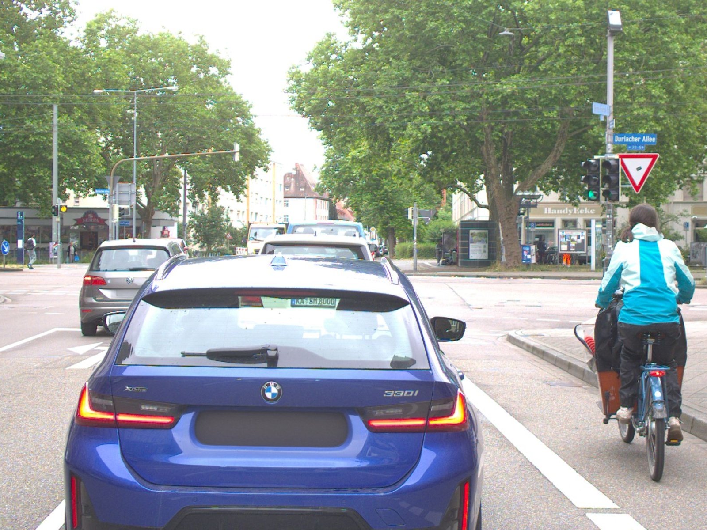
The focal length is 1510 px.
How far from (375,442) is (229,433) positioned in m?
0.56

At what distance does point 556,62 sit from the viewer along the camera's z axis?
79.4m

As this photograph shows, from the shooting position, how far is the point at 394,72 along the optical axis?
72.2 meters

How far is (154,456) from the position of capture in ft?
19.2

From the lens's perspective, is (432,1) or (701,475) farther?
(432,1)

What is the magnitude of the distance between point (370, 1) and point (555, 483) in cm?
6483

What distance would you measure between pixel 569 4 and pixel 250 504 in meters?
62.5

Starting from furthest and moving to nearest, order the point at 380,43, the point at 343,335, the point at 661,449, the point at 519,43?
the point at 380,43
the point at 519,43
the point at 661,449
the point at 343,335

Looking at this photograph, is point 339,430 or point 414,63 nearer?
point 339,430

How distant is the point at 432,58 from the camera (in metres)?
70.5

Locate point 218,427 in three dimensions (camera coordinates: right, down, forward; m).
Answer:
(-0.51, 0.62, 5.77)

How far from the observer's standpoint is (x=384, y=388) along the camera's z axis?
5.80 metres

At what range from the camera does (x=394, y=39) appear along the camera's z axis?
74.3 meters

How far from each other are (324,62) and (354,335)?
69307 mm

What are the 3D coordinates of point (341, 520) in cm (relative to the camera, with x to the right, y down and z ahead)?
(-4, 95, 568)

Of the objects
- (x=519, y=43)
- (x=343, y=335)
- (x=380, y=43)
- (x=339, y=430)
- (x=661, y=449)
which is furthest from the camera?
(x=380, y=43)

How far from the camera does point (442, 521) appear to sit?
5.95 meters

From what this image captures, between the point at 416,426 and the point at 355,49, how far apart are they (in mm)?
69985

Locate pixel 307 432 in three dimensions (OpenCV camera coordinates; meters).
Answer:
(-0.18, 0.64, 5.79)

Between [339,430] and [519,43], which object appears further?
[519,43]

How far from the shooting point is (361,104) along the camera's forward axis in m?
72.2

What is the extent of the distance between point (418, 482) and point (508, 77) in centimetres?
6909

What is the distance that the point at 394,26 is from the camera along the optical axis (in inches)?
3056
